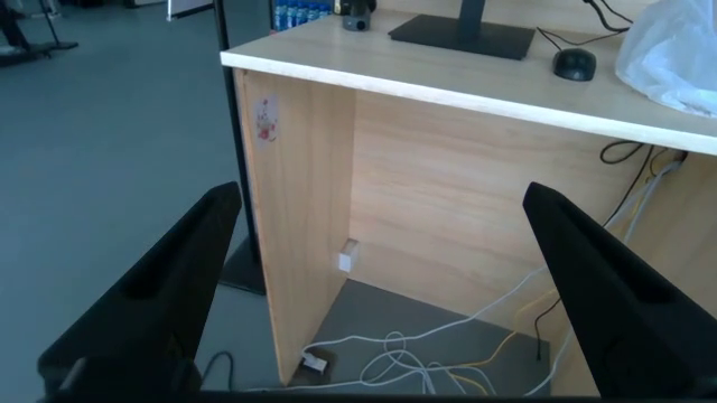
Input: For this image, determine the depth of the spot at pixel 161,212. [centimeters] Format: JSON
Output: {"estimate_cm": 171.7}
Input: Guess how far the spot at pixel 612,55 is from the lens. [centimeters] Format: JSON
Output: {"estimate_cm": 58.2}
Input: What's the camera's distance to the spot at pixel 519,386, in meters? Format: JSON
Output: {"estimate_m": 1.057}
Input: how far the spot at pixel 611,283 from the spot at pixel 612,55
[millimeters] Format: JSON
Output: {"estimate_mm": 673}
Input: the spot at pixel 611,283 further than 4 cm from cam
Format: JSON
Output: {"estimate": true}
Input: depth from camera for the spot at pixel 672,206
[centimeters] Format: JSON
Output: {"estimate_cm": 70.8}
